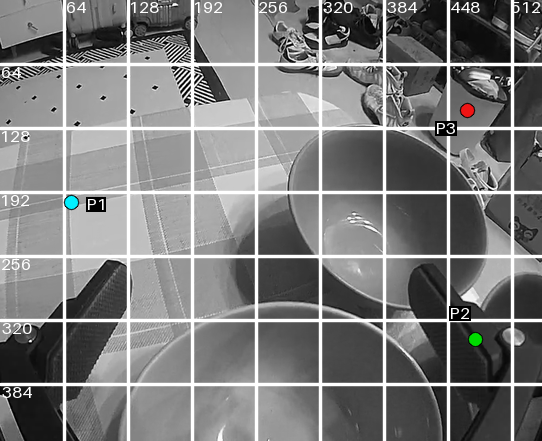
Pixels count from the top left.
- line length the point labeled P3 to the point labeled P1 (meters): 1.46
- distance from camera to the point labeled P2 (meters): 0.07
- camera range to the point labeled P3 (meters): 1.21
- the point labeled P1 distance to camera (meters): 0.36
